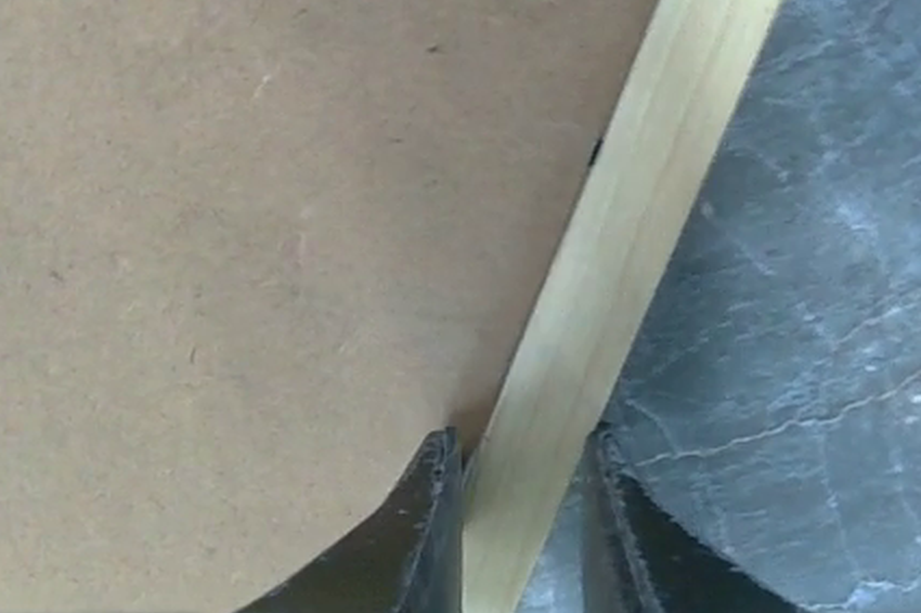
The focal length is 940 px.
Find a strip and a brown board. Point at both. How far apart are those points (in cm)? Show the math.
Strip: pixel (629, 176), depth ≈ 13.5 cm
Brown board: pixel (120, 115), depth ≈ 15.1 cm
Offset in the image plane ≈ 8.2 cm
Depth offset = 15.1 - 13.5 = 1.6 cm
Distance = √(offset in the image plane² + depth offset²) = √(8.2² + 1.6²) = 8.4 cm
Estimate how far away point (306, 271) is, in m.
0.151
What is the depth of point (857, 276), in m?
0.146
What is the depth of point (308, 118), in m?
0.146
